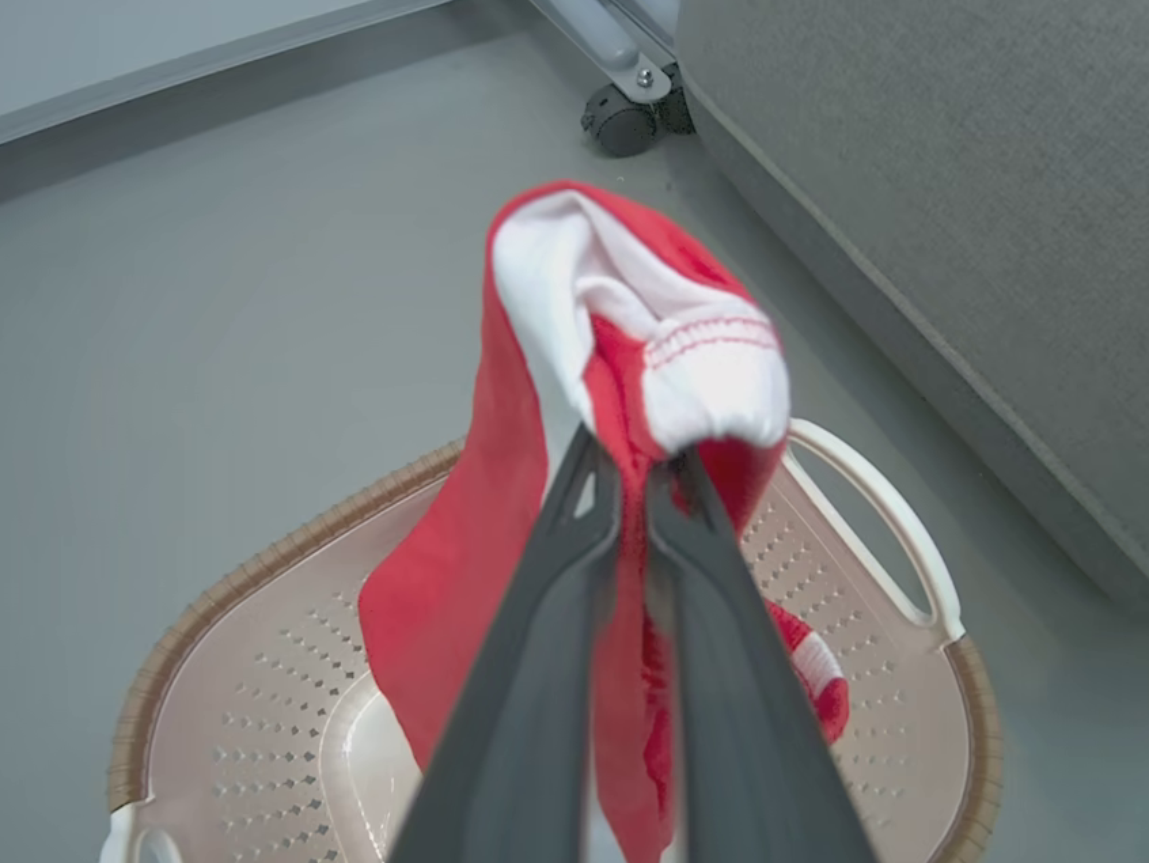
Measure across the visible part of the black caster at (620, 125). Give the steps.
Actual span ≈ 6.2 cm
Edge pixels: (587, 105), (651, 143)
Apparent span = sqrt((651 - 587)^2 + (143 - 105)^2) = 74 px
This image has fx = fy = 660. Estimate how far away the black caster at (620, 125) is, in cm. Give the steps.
Distance = focal length * actual span / apparent span = 660 * 6.2 / 74 = 55.3 cm
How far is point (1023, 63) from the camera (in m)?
0.269
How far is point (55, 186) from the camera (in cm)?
52.3
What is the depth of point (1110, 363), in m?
0.288
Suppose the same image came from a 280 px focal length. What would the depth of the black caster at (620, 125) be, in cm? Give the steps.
Distance = focal length * actual span / apparent span = 280 * 6.2 / 74 = 23.5 cm
